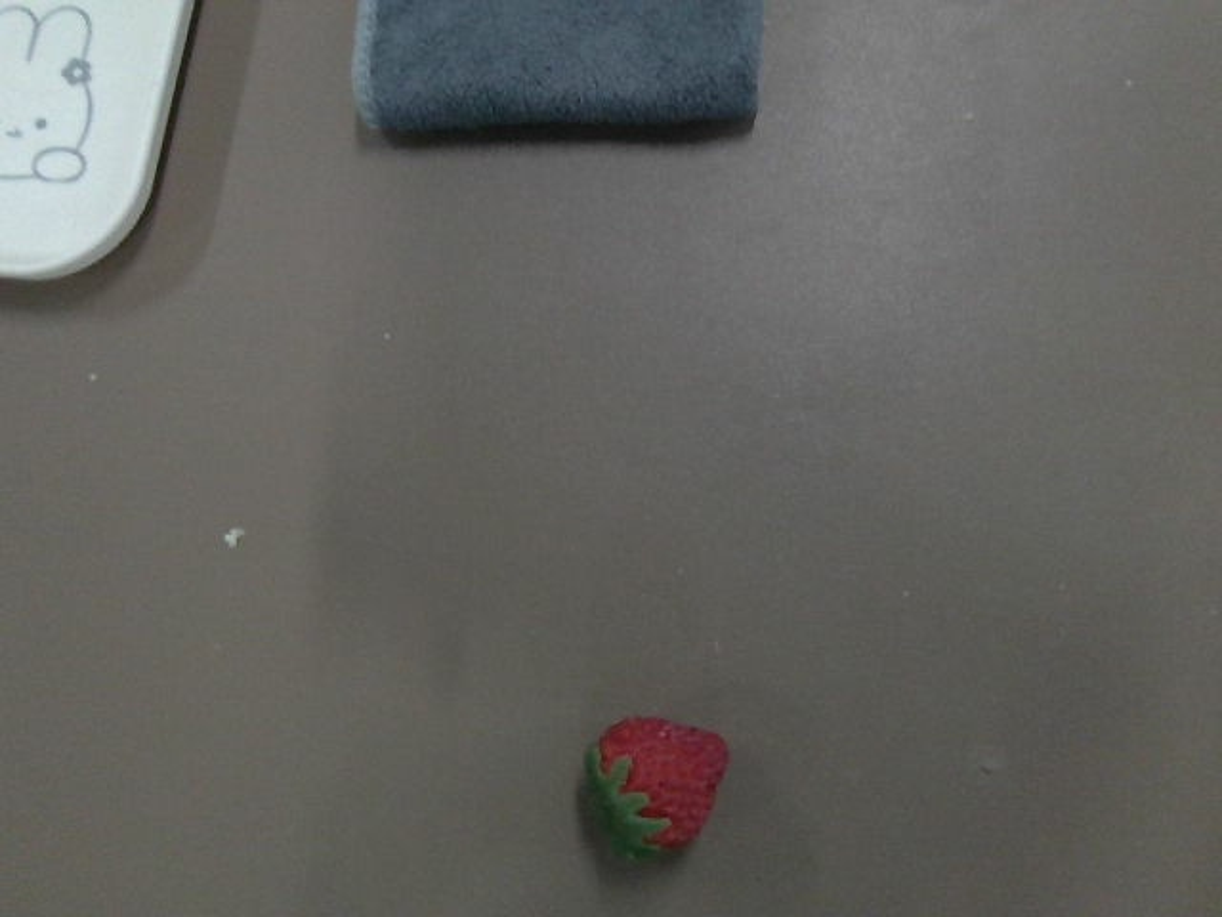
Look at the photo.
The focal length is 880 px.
Q1. I'd like to know the width of the strawberry.
1) 2 centimetres
2) 5 centimetres
3) 3 centimetres
4) 1 centimetre
A1. 3

